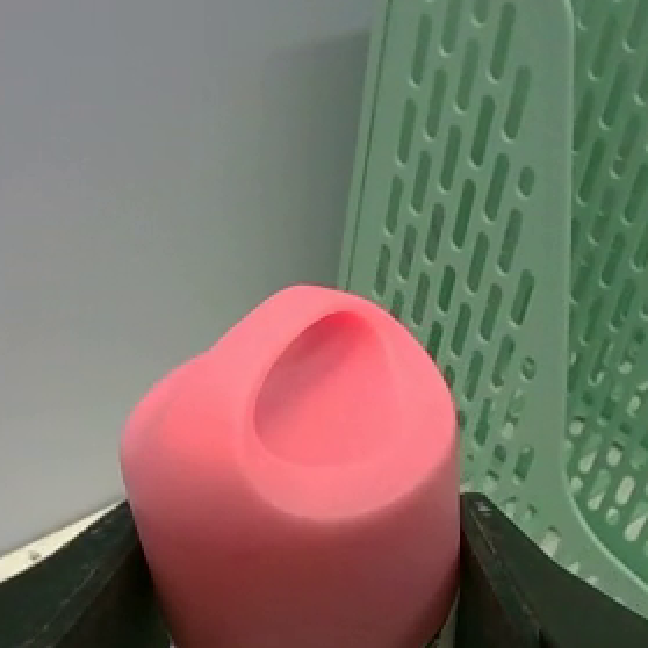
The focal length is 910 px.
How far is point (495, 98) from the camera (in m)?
0.308
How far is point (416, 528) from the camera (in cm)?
10.7
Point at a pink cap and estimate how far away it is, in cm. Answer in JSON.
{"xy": [289, 465], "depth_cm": 10.0}
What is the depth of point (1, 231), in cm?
32.6
